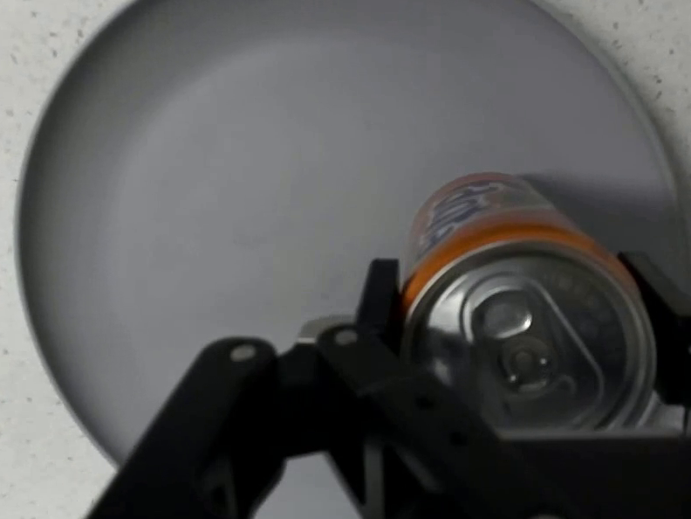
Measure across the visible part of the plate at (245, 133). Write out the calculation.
Real size ≈ 24.2 cm
Edge pixels: (18, 253), (610, 68)
Size in pixels = √((610 - 18)² + (253 - 68)²) = 620 px
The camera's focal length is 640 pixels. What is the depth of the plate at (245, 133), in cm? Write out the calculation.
Depth = focal length × real size / size in pixels = 640 × 24.2 / 620 = 25.0 cm
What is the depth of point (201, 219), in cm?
26.3
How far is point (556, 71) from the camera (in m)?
0.230
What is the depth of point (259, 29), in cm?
23.8
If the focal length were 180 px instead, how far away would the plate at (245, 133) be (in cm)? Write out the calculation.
Depth = focal length × real size / size in pixels = 180 × 24.2 / 620 = 7.0 cm
